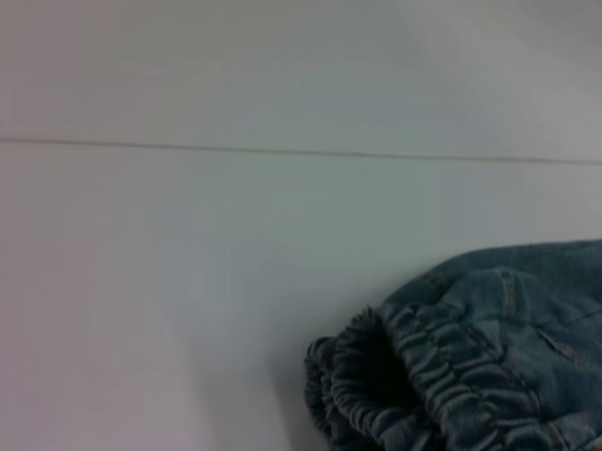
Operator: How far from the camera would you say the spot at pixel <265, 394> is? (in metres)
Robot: I'd say 0.247 metres.
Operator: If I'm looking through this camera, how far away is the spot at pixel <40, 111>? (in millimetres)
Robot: It's roughly 355 millimetres from the lens.
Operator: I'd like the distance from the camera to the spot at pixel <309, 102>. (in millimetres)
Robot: Roughly 454 millimetres.
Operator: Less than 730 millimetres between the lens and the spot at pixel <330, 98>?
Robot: yes
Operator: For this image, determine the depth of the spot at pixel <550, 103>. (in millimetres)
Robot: The depth is 585 millimetres.
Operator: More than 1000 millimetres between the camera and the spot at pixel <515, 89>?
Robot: no
